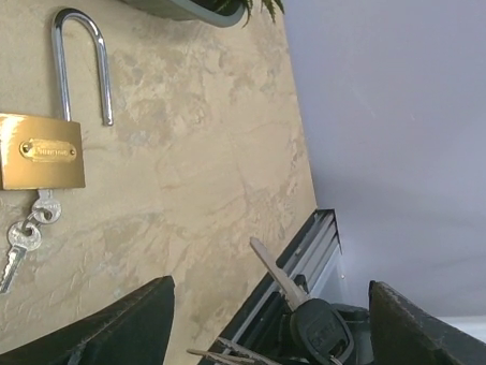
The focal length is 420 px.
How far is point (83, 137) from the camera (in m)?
0.302
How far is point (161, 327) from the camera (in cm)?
13.2
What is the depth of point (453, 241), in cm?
73.8
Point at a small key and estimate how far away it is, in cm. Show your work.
Location: (45, 207)
Edges: (46, 189), (46, 223)
Apparent size = 223 - 189 = 34 px
Actual size ≈ 2.3 cm
Depth = focal length · actual size / apparent size = 420 · 2.3 / 34 = 28.4 cm
